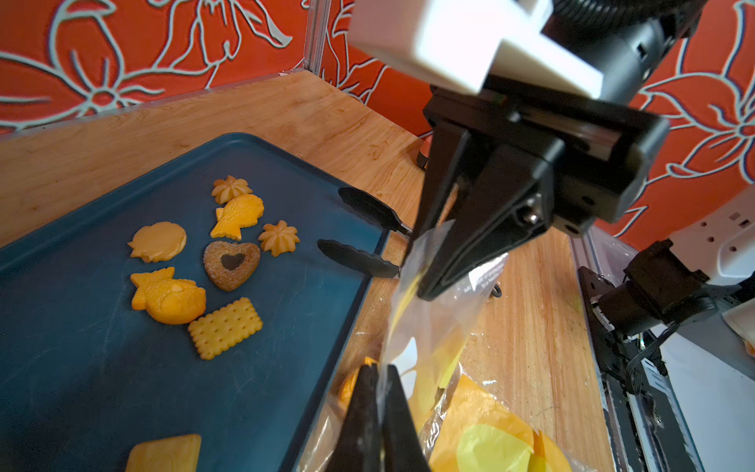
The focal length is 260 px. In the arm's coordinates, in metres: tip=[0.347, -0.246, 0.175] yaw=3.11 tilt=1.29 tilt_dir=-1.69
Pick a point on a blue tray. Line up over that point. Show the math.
Blue tray: at (82, 368)
Where the gripper would land: (318, 453)
Error right in the image ≈ -0.170 m
Error up in the image ≈ 0.035 m
Image right, in the arm's axes = (cos(yaw), sin(yaw)) = (cos(3.11), sin(3.11)) = (-1.000, 0.032)
Image up, in the arm's axes = (-sin(yaw), cos(yaw)) = (-0.032, -1.000)
Move = error right · image right + error up · image up = -0.170 · (-1.000, 0.032) + 0.035 · (-0.032, -1.000) = (0.169, -0.040) m
Goal = tip + move = (0.347, -0.246) + (0.169, -0.040) = (0.516, -0.286) m
Length of the move = √(0.169² + (-0.040)²) = 0.174 m
Lined up before the move (within 0.02 m)? 0.174 ≥ 0.02, so no
